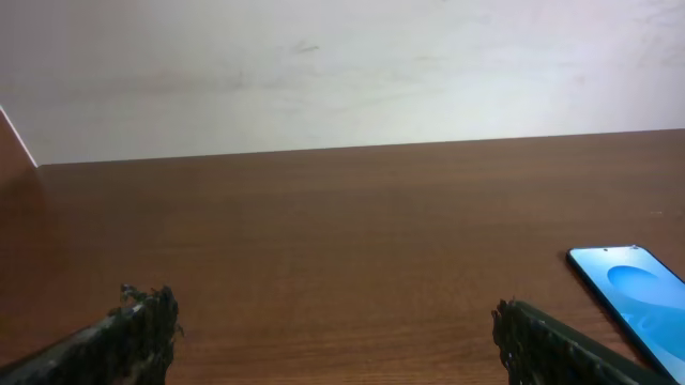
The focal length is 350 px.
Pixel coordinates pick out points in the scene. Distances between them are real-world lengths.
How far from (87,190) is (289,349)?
0.47 metres

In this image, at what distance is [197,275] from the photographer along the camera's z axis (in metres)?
0.36

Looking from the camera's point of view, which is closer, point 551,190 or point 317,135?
point 551,190

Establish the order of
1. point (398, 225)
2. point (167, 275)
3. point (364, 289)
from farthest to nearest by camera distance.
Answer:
point (398, 225) > point (167, 275) > point (364, 289)

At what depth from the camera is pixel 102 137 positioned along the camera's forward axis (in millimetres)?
616

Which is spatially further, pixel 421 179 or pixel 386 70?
pixel 386 70

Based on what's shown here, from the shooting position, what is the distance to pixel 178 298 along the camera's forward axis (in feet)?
1.09

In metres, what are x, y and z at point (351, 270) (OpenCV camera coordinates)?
(0.008, 0.078, 0.356)

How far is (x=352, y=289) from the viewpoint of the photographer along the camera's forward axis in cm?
33.2

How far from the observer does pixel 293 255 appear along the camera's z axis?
381 millimetres

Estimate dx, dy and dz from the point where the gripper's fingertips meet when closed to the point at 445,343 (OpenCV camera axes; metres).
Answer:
(0.082, 0.086, 0.181)

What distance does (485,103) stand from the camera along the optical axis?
1.941 feet

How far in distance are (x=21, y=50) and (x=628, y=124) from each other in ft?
3.36

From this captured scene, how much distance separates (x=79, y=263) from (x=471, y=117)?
1.974ft

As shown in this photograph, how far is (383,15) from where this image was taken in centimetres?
52.6

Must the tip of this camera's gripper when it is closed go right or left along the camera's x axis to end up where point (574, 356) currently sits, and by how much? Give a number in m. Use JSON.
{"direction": "right", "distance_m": 0.047}

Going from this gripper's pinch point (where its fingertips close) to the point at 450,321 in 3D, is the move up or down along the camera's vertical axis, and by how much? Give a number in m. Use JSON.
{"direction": "down", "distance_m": 0.075}

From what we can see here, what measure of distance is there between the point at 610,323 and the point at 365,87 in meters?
0.45

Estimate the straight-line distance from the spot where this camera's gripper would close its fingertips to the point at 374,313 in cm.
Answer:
22.4

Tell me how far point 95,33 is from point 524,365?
688 millimetres

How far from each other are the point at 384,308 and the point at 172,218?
308 millimetres

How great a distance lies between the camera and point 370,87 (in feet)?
1.90

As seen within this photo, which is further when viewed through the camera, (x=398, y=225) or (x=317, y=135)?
(x=317, y=135)

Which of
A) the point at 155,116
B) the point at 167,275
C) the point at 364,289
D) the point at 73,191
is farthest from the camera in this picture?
the point at 155,116

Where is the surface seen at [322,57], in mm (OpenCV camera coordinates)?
(-34, -218, 554)

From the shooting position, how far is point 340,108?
1.952ft

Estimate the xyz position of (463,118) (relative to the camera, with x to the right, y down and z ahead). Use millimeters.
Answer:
(209, -132, 605)
